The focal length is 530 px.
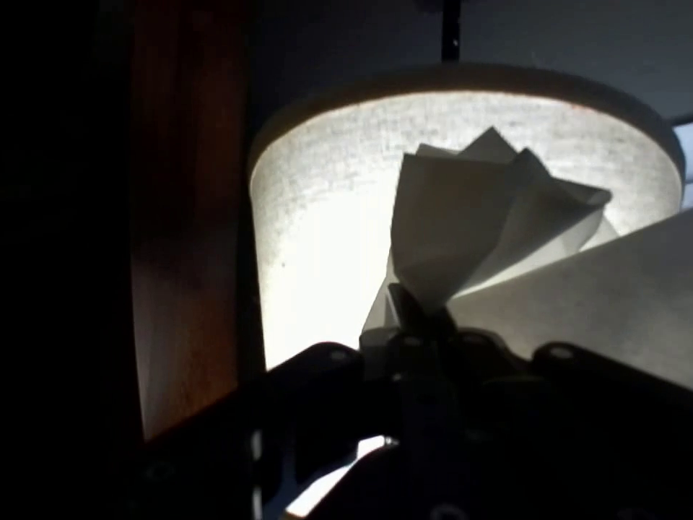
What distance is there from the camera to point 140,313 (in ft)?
1.18

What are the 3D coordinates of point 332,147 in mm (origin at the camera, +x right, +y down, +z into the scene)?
(-6, -48, 225)

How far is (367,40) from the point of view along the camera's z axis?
63.1cm

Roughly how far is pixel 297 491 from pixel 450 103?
15.6 centimetres

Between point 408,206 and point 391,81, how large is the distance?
77 millimetres

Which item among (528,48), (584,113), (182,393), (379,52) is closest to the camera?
(584,113)

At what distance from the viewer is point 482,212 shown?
0.16 meters

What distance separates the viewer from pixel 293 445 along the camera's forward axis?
4.24 inches

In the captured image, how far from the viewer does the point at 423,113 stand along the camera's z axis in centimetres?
21.2

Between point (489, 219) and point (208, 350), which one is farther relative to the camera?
point (208, 350)

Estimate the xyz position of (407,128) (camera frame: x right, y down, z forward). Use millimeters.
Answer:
(24, -53, 215)

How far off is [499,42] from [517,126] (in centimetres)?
40.5

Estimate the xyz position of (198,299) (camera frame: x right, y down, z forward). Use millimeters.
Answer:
(-114, 30, 399)

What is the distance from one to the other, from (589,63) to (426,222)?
1.493 ft

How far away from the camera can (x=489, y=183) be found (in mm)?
165

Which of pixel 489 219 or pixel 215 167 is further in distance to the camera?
pixel 215 167

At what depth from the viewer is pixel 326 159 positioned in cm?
22.6

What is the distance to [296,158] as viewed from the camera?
0.23 m

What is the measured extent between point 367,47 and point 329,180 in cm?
46.7

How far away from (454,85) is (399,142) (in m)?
0.03

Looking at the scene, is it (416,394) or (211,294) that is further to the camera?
(211,294)

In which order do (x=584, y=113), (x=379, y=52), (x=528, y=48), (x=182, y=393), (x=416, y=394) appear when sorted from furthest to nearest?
(x=379, y=52)
(x=528, y=48)
(x=182, y=393)
(x=584, y=113)
(x=416, y=394)

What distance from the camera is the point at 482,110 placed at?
209 millimetres
